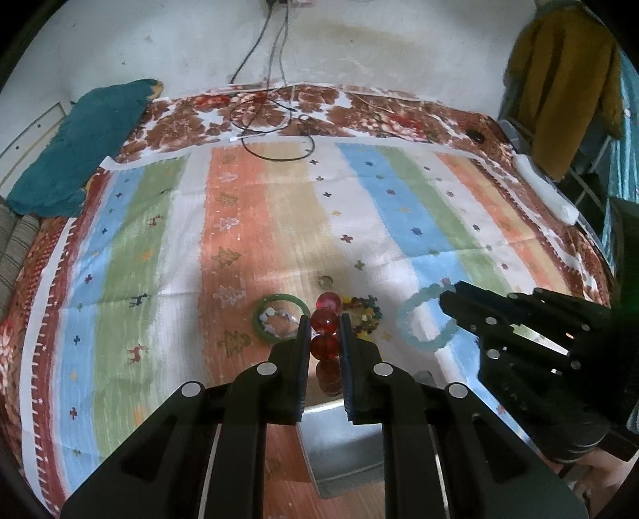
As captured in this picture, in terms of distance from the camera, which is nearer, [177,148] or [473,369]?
[473,369]

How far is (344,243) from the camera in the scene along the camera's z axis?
0.393 metres

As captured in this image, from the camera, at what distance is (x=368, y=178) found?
1.706ft

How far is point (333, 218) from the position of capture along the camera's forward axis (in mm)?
422

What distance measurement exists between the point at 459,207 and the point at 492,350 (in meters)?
0.521

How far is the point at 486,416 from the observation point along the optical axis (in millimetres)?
49

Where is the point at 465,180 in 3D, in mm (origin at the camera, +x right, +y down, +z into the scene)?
(424, -248, 619)

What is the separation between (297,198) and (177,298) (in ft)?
0.895

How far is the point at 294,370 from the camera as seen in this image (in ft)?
0.254

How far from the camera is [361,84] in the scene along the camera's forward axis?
79.5 cm

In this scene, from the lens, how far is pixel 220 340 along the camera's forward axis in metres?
0.268

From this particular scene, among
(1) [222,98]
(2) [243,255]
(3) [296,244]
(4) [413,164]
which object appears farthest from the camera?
(1) [222,98]

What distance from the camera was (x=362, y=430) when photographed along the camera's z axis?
8.98 inches

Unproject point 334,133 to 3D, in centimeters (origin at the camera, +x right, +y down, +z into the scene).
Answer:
(3.0, -37.9, 64.5)

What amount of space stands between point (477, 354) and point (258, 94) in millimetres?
946

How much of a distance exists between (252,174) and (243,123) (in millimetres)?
268

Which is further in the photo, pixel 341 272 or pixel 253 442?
pixel 341 272
